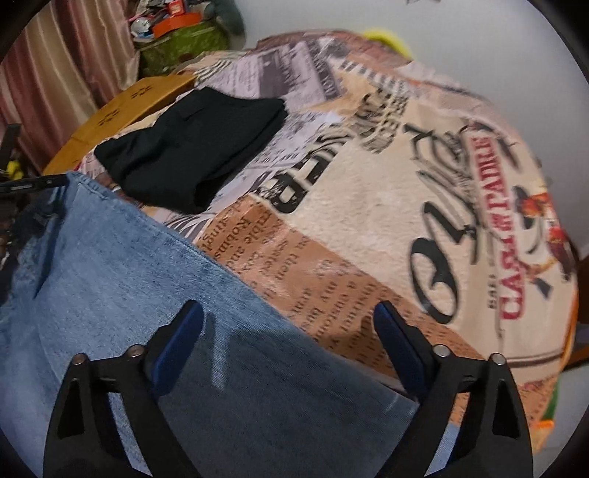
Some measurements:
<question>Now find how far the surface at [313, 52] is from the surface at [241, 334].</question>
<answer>I'd say 48.3 centimetres.</answer>
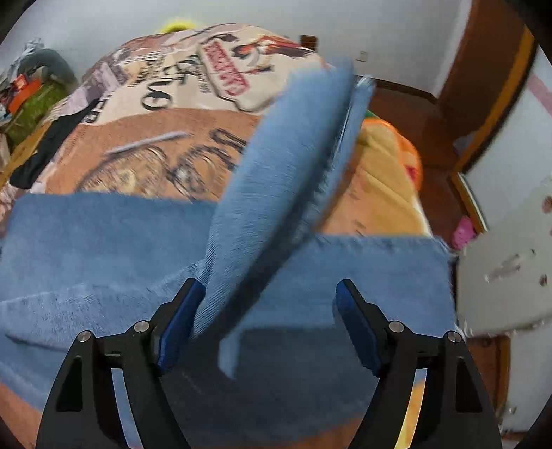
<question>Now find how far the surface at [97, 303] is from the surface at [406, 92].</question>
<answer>I'd say 224.5 centimetres.</answer>
